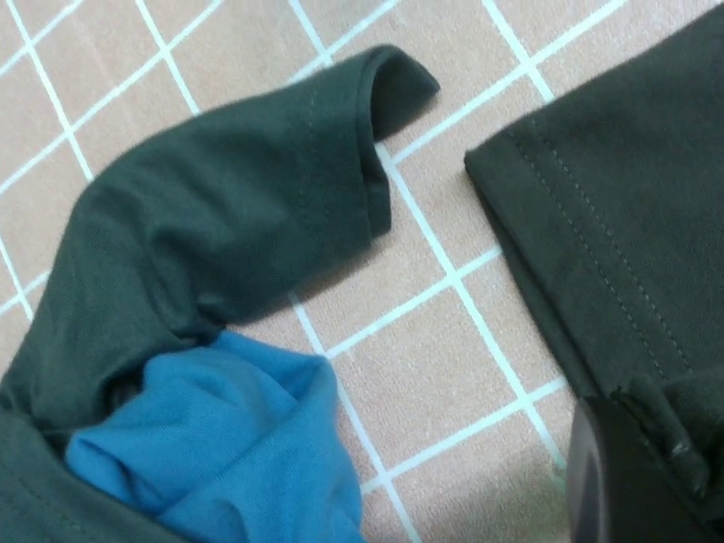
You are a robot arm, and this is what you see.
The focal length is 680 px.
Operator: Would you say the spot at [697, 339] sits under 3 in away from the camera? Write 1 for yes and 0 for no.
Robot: 0
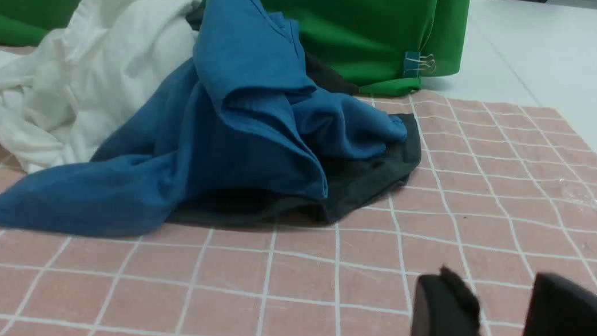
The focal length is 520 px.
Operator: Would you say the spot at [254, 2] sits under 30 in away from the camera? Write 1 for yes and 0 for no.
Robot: 1
